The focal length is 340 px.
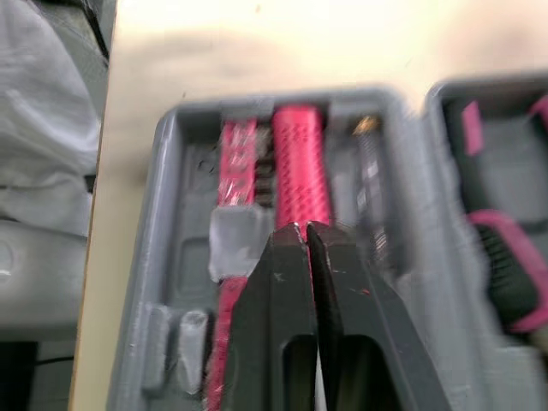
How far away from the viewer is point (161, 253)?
143 millimetres

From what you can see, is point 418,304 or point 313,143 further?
point 313,143

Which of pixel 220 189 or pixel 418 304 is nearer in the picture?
pixel 418 304

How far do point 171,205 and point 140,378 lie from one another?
72 millimetres

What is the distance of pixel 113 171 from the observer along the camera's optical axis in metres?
0.183

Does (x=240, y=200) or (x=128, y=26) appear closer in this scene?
(x=240, y=200)

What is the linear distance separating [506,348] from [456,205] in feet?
0.168

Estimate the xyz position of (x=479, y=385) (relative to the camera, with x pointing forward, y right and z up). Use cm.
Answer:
(10.2, 6.3, -5.6)

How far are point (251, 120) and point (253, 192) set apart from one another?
1.48 inches

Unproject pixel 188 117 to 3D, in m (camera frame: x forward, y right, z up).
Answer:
(0.163, -0.043, 0.043)

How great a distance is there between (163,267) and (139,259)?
12mm

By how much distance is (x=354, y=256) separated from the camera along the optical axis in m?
0.072

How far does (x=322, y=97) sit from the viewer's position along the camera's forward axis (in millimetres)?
157

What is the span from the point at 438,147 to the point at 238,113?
0.091 metres

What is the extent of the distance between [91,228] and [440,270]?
0.530 feet

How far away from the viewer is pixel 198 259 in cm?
14.8

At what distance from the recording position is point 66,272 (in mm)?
295

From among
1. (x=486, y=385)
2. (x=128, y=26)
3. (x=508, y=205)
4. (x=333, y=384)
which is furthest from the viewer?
(x=128, y=26)

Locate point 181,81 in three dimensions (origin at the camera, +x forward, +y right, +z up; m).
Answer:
(0.210, -0.060, 0.078)

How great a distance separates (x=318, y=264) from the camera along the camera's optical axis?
7.7 centimetres

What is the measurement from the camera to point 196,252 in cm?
15.0

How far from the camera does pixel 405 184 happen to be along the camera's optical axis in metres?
0.132

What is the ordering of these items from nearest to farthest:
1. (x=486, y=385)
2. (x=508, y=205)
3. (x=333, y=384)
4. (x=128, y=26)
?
(x=333, y=384), (x=486, y=385), (x=508, y=205), (x=128, y=26)
